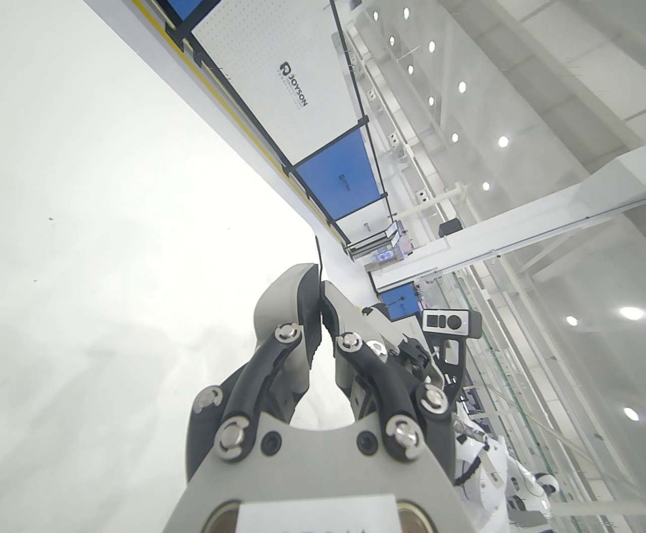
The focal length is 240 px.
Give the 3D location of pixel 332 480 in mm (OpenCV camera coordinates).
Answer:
(3, 46, 52)

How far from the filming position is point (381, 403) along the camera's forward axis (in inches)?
2.66

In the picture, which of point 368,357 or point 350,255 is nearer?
point 368,357

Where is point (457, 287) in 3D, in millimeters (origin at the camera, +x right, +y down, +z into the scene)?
(2928, 130, 4822)

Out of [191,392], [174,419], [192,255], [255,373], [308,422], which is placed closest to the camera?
[255,373]

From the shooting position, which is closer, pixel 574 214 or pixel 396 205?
pixel 574 214

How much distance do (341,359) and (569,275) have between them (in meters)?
5.145

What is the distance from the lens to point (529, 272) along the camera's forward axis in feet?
13.646

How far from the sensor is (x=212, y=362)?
0.242 meters

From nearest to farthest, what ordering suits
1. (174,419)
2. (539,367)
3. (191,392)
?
(174,419) < (191,392) < (539,367)

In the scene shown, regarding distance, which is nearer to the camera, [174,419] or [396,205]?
[174,419]

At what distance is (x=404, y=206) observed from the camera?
4.774 metres

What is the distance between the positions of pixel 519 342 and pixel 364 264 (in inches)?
133.39

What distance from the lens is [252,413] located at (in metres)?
0.065

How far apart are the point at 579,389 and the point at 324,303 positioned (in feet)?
19.121

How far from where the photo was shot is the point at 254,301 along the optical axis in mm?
348

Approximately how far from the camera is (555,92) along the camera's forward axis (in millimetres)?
2836

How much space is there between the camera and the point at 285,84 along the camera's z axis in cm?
193.0

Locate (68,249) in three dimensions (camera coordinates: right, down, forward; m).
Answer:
(-0.189, -0.025, 0.167)

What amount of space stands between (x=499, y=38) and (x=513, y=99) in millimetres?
912

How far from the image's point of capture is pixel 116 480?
0.142 m

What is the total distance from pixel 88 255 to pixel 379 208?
3603 millimetres

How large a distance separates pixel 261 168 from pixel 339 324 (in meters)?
2.424
